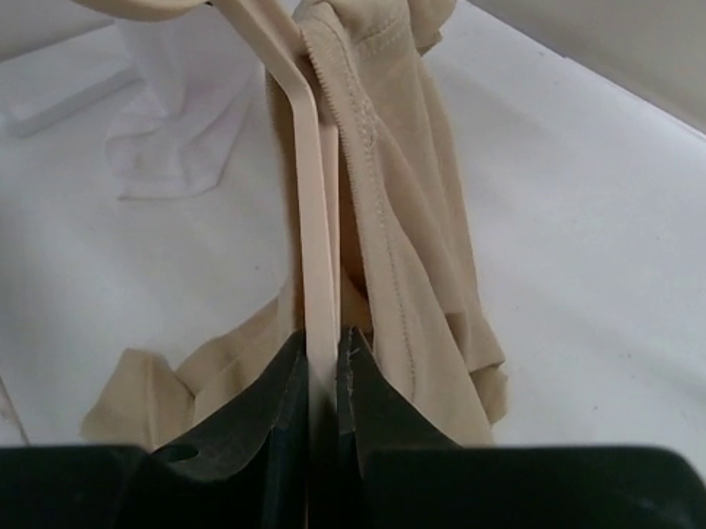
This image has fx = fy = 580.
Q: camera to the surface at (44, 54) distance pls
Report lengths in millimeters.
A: 709 millimeters
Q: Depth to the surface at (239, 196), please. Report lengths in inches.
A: 22.1 inches
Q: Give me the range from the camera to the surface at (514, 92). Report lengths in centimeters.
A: 67.0 centimeters
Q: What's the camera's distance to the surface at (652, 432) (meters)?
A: 0.423 meters
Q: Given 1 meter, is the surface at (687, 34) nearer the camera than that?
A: yes
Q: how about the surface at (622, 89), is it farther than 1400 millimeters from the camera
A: no
